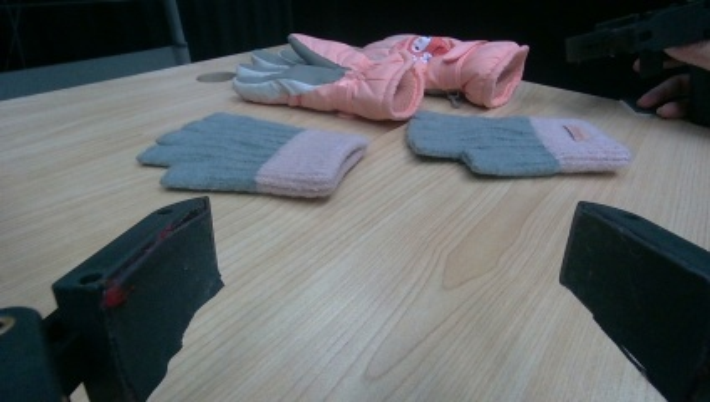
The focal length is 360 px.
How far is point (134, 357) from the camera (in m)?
0.06
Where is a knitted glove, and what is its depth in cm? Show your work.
Pixel: (233, 153)
Opposite edges: (150, 147), (357, 162)
Span in pixels = √((357 − 150)² + (162 − 147)²) = 208 px
Actual span ≈ 15.9 cm
Depth = focal length × actual span ÷ span in pixels = 360 × 15.9 ÷ 208 = 27.5 cm
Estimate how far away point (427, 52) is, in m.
0.40
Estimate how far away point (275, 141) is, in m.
0.27
